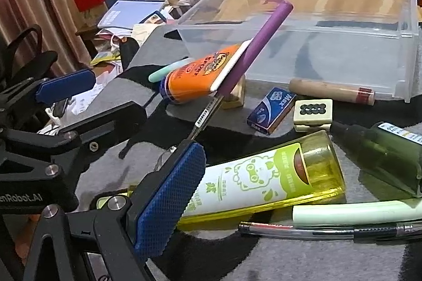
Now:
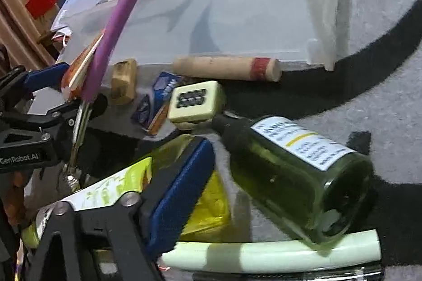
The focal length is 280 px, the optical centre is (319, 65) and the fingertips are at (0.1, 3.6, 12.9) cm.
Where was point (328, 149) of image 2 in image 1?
out of view
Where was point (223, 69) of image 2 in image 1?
[335, 92]
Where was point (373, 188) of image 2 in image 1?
out of view
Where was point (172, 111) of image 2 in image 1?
[296, 116]
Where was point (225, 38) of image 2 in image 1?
[325, 70]
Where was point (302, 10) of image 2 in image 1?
[393, 61]
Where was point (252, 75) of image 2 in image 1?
[357, 99]
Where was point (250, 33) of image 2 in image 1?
[347, 71]
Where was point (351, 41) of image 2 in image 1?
[420, 85]
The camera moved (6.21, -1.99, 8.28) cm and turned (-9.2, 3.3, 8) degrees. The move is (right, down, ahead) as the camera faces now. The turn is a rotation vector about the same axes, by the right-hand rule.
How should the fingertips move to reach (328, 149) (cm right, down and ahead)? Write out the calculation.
Match in image 1: out of view, so can't triangulate
Depth by eye: about 10.0 cm
Right of the camera = (x - centre x) * depth / focal length = (328 - 319) * 10.0 / 280 = 0.3 cm
Down from the camera = (y - centre y) * depth / focal length = (149 - 65) * 10.0 / 280 = 3.0 cm
From the fingertips = (right, down, depth) - fingertips = (0.3, 3.0, 10.0) - (0.1, 3.6, 12.9) = (0.2, -0.6, -2.9) cm
Would closing now pinch that exact spot? maybe
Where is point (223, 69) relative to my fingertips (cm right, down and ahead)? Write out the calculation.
Match in image 1: (335, 92)
Lens distortion: small
Corrected for the turn = (335, 92) rotated by (9.2, -3.3, -8) degrees = (319, 46)
Parallax in x = 319 - 223 = 96 px
Pixels from centre = 319 - 319 = 0 px
Depth = (focal length * move right - pixels from centre * move ahead) / parallax = (280 * 6.21 - 0 * 8.28) / 96 = (1738.8 - 0) / 96 = 1738.8 / 96 = 18.1 cm
Right of the camera: about -6.5 cm
Down from the camera: about 0.3 cm
From the fingertips = (right, down, depth) - fingertips = (-6.5, 0.3, 18.1) - (0.1, 3.6, 12.9) = (-6.6, -3.3, 5.2) cm
Would closing now pinch that exact spot? no
